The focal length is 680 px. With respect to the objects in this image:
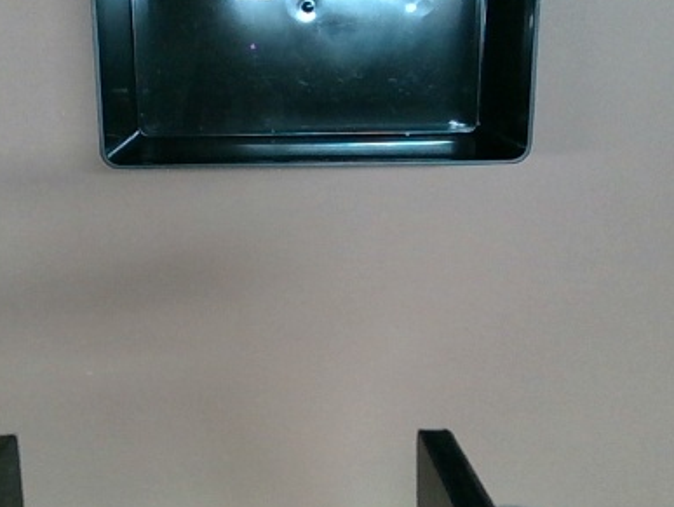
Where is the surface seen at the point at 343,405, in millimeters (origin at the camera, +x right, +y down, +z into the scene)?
(5, 147, 675)

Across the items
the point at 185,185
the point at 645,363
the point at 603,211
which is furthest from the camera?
the point at 645,363

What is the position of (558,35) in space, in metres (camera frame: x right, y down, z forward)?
(0.189, -0.188, 0.587)

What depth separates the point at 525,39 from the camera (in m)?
0.52

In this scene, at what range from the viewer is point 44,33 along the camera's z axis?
21.41 inches

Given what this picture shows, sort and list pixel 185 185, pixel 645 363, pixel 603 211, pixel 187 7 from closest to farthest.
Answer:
pixel 187 7 → pixel 185 185 → pixel 603 211 → pixel 645 363

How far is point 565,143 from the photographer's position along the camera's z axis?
61.6 centimetres

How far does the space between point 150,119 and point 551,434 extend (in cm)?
49.3

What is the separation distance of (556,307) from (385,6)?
0.32 meters

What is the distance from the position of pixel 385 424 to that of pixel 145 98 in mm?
388

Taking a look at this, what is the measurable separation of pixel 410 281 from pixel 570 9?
27.5 cm

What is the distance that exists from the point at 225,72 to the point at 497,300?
32.8cm

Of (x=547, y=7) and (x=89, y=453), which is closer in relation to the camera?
(x=547, y=7)

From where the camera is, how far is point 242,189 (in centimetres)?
60.1

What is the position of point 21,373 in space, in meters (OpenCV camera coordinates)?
(-0.307, 0.118, 0.637)

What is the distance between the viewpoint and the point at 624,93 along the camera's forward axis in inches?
23.89

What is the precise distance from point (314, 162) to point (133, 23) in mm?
197

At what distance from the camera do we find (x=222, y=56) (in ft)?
1.85

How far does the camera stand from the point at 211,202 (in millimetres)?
602

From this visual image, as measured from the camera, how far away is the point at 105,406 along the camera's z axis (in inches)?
25.78

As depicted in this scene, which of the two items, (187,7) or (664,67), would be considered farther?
(664,67)

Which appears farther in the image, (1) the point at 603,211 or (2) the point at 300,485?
(2) the point at 300,485

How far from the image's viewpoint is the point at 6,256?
0.60m
